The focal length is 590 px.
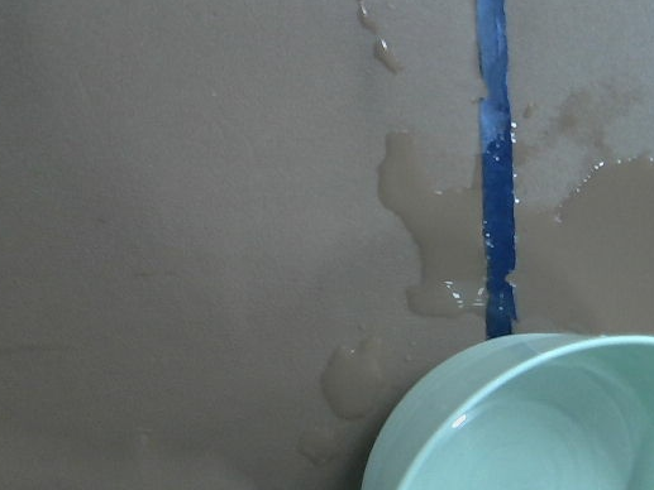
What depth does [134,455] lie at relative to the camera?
0.558 feet

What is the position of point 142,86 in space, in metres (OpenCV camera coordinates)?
(-0.052, -0.045, 0.165)

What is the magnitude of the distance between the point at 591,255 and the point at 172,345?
0.131m

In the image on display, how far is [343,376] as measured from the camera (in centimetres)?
17.7

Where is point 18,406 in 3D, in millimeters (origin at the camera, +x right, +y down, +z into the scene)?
(-87, 45, 165)

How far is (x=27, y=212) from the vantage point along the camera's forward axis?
0.535ft

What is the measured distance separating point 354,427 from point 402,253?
5.5 cm

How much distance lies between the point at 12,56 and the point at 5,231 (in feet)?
0.158

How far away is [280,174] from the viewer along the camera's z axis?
0.563ft

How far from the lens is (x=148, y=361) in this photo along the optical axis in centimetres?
16.9

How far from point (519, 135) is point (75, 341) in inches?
5.69

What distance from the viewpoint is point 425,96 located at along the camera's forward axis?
0.578 feet

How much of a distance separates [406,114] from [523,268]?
0.060 m

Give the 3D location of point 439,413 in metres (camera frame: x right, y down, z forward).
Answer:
(0.030, 0.044, 0.155)

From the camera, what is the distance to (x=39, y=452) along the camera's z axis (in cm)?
16.7

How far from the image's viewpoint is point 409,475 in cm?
14.6

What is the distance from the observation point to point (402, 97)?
17.5 centimetres

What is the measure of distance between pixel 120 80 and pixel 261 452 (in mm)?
115
